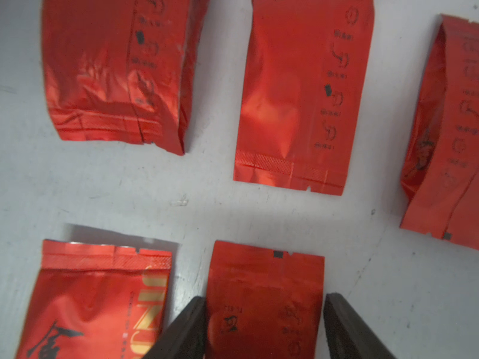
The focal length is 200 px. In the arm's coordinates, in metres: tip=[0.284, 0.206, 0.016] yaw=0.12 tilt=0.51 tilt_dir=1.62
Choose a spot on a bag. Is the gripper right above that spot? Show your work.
Bag: at (118, 49)
Spot straight below the gripper: (260, 302)
Offset right in the picture ≈ -0.059 m
Offset up in the picture ≈ 0.101 m
Picture right, in the arm's axes = (cos(yaw), sin(yaw)) = (cos(0.12), sin(0.12)) = (0.993, 0.120)
Picture up, in the arm's axes = (-sin(yaw), cos(yaw)) = (-0.120, 0.993)
Move = offset right × picture right + offset up × picture up = -0.059 × (0.993, 0.120) + 0.101 × (-0.120, 0.993) = (-0.071, 0.093) m
New position = tip + move = (0.284, 0.206) + (-0.071, 0.093) = (0.213, 0.299) m
Distance to move = √((-0.071)² + 0.093²) = 0.117 m
Lined up (within 0.02 m)? 0.117 ≥ 0.02, so no
